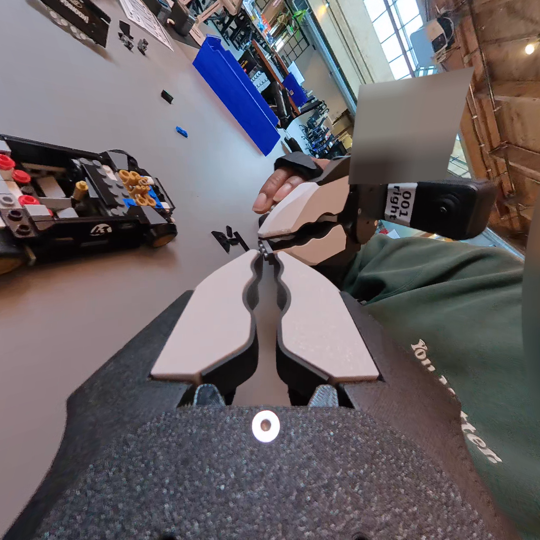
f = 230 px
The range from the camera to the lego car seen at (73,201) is 14.9 centimetres.
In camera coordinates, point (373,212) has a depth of 22.1 centimetres.
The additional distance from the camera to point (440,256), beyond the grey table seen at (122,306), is 20.9 centimetres.
